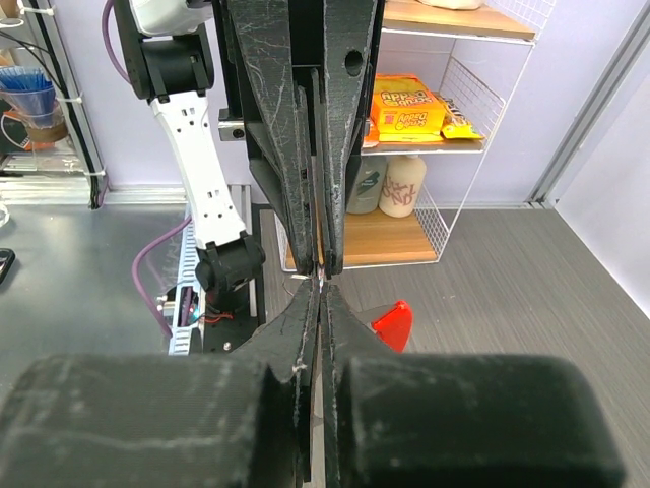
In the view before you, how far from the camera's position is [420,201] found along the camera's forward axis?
32.50 inches

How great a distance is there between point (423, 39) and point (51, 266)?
735mm

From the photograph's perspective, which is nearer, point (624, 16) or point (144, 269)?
point (144, 269)

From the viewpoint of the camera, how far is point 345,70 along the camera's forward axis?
5.91 inches

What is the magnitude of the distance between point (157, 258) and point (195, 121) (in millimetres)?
297

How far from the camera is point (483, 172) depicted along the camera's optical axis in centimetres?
93.5

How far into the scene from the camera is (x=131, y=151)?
29.59 inches

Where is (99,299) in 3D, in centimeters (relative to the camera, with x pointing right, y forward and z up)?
(-35.4, 61.5, -8.7)

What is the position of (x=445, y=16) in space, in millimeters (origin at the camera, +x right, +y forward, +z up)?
(148, 490, 282)

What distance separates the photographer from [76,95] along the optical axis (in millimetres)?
654

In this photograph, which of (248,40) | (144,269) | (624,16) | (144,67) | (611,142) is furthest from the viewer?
(611,142)

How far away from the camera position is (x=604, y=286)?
786 millimetres

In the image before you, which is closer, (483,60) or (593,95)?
(483,60)

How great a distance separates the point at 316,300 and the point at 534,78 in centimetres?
85.4

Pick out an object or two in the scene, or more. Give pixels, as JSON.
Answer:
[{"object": "red strip", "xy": [394, 325]}]

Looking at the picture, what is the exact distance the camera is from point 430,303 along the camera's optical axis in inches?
27.37

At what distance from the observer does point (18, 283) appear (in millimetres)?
618

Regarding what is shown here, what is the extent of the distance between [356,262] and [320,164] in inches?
22.95
